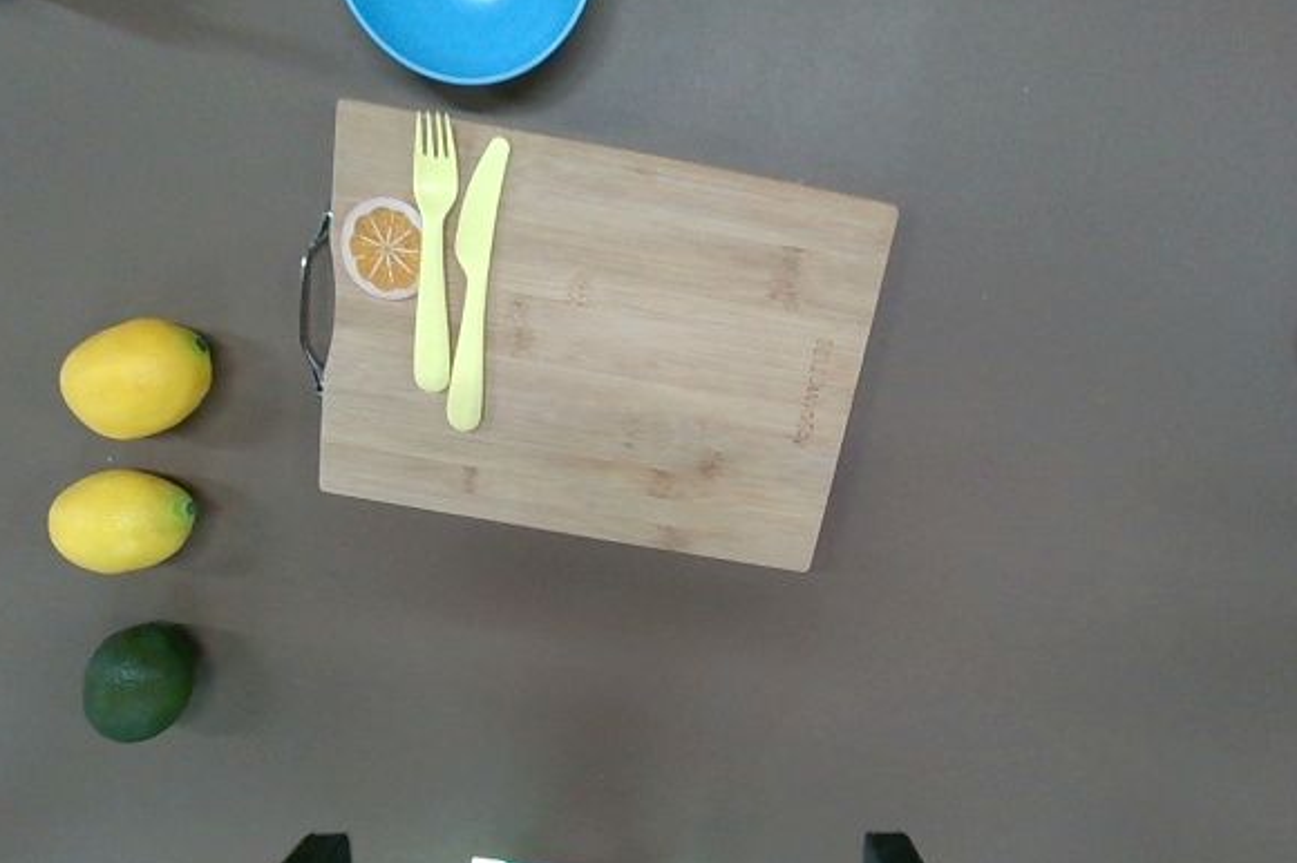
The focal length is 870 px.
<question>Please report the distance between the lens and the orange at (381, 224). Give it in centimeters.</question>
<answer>49.9 centimeters</answer>
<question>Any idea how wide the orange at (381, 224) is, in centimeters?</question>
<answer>4.6 centimeters</answer>
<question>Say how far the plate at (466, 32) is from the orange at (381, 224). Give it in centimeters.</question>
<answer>11.4 centimeters</answer>
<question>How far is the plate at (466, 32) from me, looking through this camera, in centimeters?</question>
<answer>46.5 centimeters</answer>
